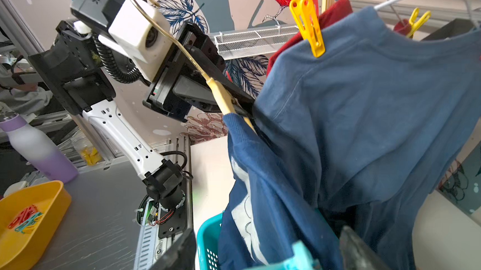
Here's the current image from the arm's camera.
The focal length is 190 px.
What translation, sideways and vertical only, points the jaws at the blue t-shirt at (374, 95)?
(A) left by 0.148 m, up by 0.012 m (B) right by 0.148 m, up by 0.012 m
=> B
